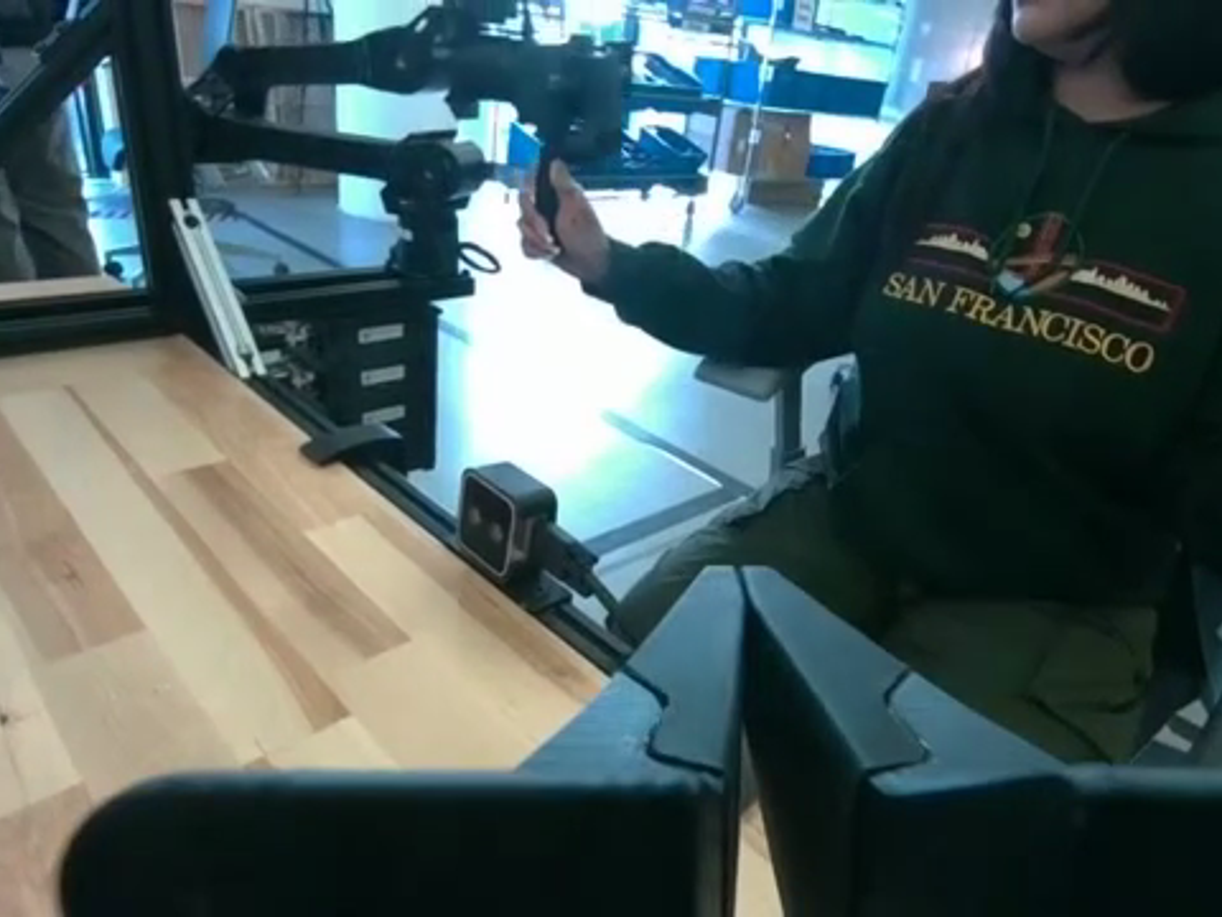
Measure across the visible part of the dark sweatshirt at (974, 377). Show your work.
Real size ≈ 46.2 cm
Opposite edges: (953, 100), (992, 598)
Size in pixels = √((992 - 953)² + (598 - 100)²) = 500 px
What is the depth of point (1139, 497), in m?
0.696
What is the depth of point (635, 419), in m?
2.809
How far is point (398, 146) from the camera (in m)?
0.770
